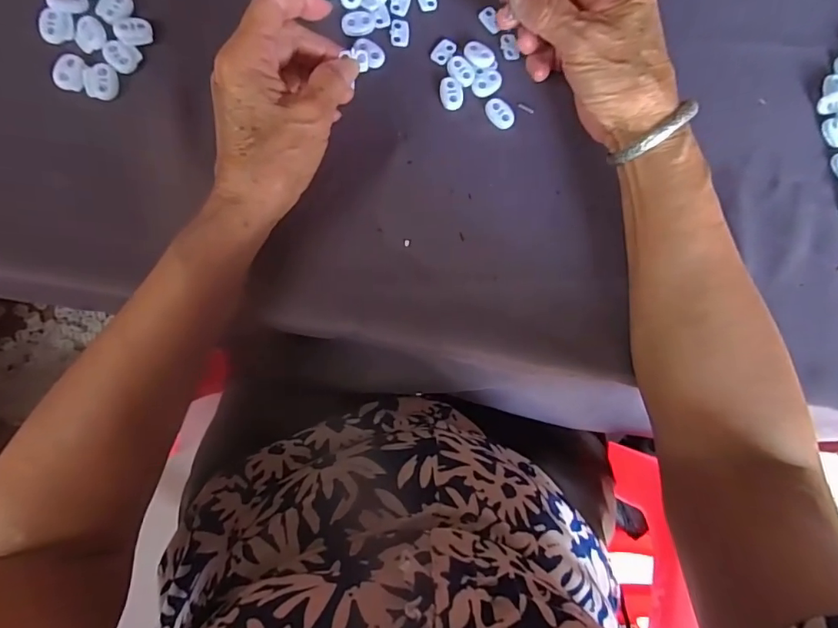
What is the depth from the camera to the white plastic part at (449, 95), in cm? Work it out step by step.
Edges: (450, 76), (450, 111)
Physical size parallel to the image plane ≈ 2.4 cm
Size in pixels = 111 - 76 = 35 px
Focal length ≈ 500 px
Depth = focal length · physical size / size in pixels = 500 · 2.4 / 35 = 34.3 cm
